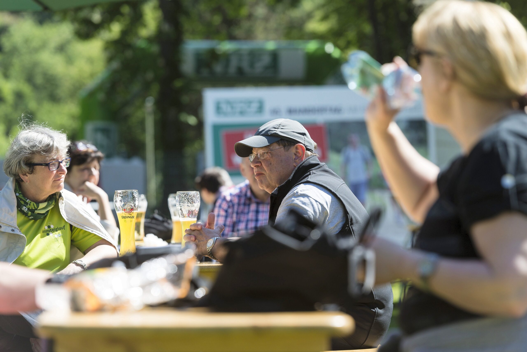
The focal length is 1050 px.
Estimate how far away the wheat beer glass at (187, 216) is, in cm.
588.3
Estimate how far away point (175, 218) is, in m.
6.934
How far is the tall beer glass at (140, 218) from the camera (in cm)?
639.8
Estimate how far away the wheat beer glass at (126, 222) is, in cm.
572.3
